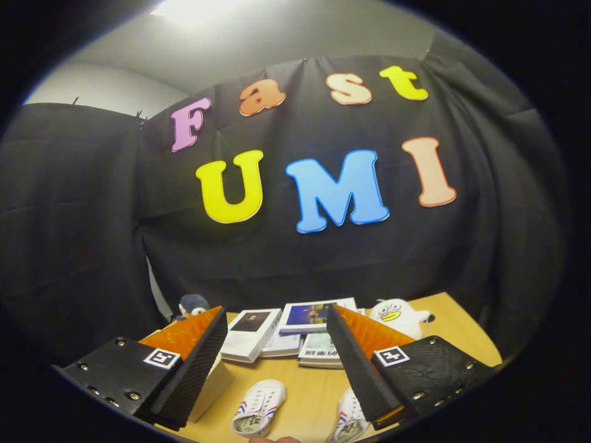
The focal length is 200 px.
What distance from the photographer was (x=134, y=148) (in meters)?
1.01

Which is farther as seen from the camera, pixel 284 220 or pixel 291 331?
pixel 284 220

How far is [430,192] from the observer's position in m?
0.66

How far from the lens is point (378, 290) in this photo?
72.7 cm

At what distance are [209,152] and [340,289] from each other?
949mm

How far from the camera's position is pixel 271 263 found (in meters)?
0.83

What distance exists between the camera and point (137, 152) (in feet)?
3.44

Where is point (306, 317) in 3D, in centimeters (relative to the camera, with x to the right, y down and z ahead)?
(3.8, 32.8, 54.3)

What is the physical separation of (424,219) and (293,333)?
649mm

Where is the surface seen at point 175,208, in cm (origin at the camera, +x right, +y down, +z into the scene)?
(-64.3, -8.5, 95.5)

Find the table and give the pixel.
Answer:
(450, 314)

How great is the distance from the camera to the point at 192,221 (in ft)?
3.04

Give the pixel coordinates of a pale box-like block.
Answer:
(210, 384)

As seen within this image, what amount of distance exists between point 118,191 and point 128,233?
312 millimetres

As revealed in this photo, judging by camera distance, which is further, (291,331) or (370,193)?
(370,193)

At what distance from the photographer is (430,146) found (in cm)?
64.0

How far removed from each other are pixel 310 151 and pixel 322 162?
0.07 meters

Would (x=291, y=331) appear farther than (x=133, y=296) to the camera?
No

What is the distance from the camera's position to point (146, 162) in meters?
1.03
